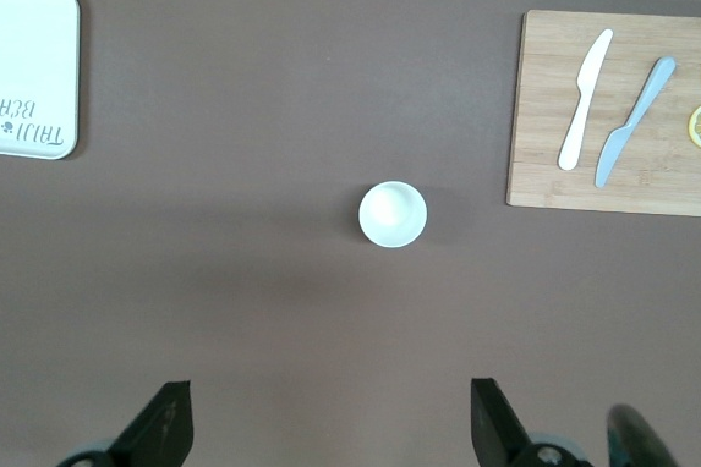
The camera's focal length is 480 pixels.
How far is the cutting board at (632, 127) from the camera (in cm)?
59.0
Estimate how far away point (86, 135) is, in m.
0.616
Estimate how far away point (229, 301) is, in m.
0.642
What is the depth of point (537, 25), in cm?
57.6
